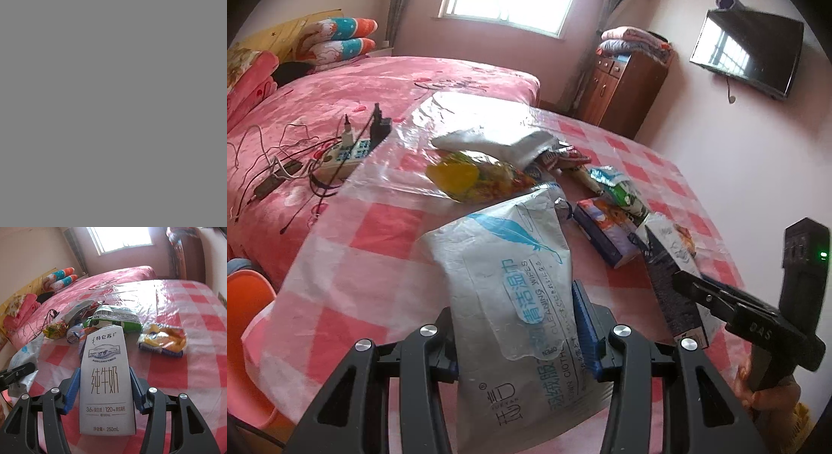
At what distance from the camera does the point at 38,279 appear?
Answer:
~65.0 in
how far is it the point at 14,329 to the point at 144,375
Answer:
~71.6 in
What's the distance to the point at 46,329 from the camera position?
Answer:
~9.7 in
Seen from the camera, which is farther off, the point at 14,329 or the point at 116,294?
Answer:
the point at 14,329
